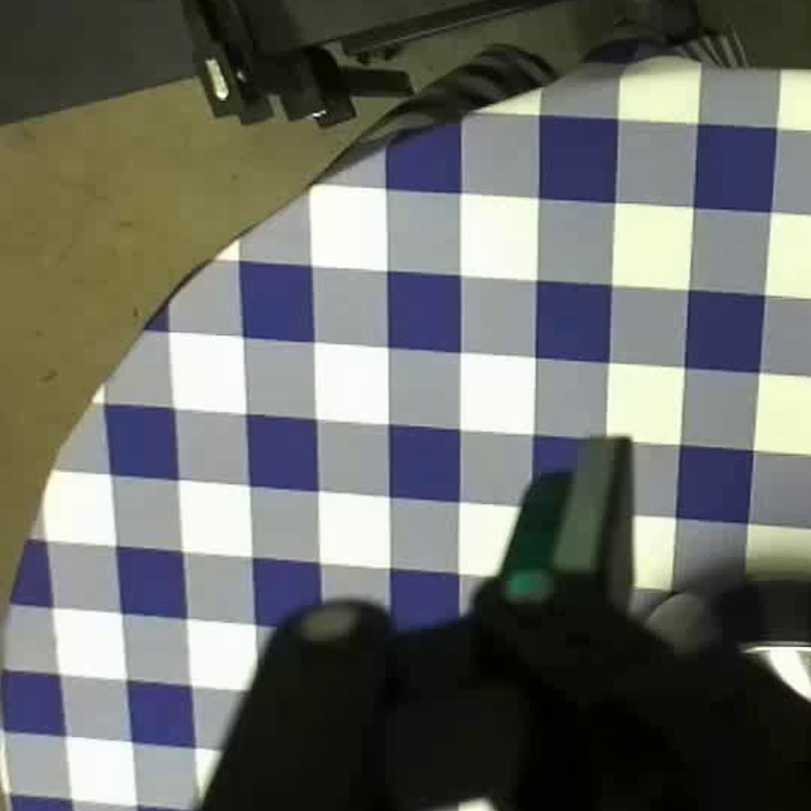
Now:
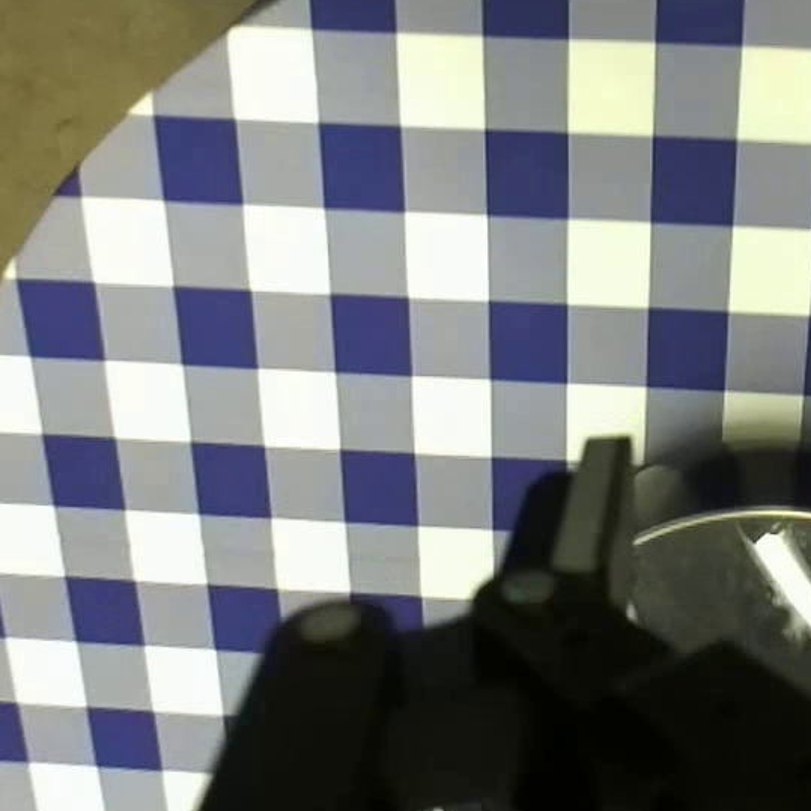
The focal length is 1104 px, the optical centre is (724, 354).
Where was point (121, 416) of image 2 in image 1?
[189, 531]
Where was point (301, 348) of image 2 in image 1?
[359, 473]
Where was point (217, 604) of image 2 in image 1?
hidden
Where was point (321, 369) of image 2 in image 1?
[376, 493]
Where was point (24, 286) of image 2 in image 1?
[111, 411]
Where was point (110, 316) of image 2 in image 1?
[187, 440]
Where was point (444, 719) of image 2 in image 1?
on the gripper
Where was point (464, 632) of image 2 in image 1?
on the gripper
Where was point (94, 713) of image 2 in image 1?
out of view
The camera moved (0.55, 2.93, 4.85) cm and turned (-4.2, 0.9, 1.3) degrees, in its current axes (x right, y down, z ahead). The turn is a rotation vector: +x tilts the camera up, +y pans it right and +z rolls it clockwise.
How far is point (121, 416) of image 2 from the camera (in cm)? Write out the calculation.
Match in image 1: (189, 531)
Lens distortion: small
Without the rotation = (189, 531) rotated by (4.2, -0.9, -1.3) degrees = (176, 462)
Parallax in x = 176 - 121 = 55 px
Pixels from centre = 176 - 724 = -548 px
Depth = (focal length × move right - pixels from centre × move ahead) / parallax = (1104 × 0.55 - (-548) × 4.85) / 55 = (607.2 - (-2657.8)) / 55 = 3265 / 55 = 59.4 cm
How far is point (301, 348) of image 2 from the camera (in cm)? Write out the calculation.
Match in image 1: (359, 473)
Lens distortion: small
Without the rotation = (359, 473) rotated by (4.2, -0.9, -1.3) degrees = (344, 400)
Parallax in y = 400 - 348 = 52 px
Pixels from centre = 400 - 354 = 46 px
Depth = (focal length × move down - pixels from centre × move ahead) / parallax = (1104 × 2.93 - 46 × 4.85) / 52 = (3234.72 - 223.1) / 52 = 3011.62 / 52 = 57.9 cm
